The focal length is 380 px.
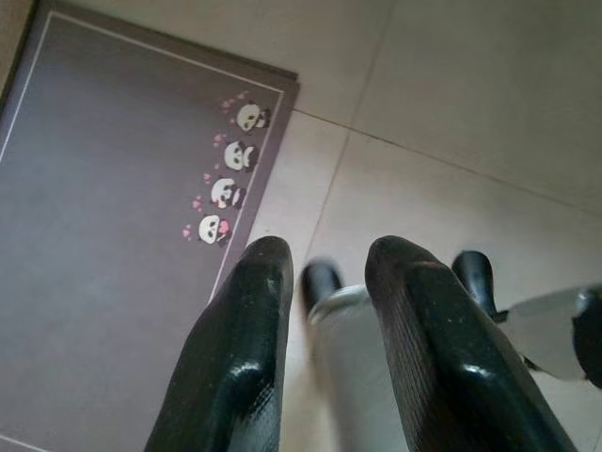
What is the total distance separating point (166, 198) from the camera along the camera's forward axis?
63.7cm

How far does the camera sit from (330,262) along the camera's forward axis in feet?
2.116

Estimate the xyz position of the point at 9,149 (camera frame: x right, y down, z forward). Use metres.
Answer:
(-0.493, -0.127, 0.639)

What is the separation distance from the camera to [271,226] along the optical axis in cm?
64.3

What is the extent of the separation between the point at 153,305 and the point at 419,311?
0.643m

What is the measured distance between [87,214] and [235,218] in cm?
24.7

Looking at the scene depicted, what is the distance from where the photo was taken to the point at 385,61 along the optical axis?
64.5 centimetres

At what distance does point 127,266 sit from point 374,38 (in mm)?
565

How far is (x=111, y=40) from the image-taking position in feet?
2.093

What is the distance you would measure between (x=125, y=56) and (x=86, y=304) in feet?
1.381

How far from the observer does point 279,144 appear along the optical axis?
0.640 m

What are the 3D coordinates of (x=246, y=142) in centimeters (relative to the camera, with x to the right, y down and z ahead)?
(-9.5, -13.7, 63.7)

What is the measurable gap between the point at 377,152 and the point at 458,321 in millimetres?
609

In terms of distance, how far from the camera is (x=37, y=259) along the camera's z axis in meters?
0.637

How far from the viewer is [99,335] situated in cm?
63.6

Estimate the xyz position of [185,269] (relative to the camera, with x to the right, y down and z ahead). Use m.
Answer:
(-0.196, 0.074, 0.636)

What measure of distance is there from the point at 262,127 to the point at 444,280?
602 millimetres

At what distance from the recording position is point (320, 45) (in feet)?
2.112
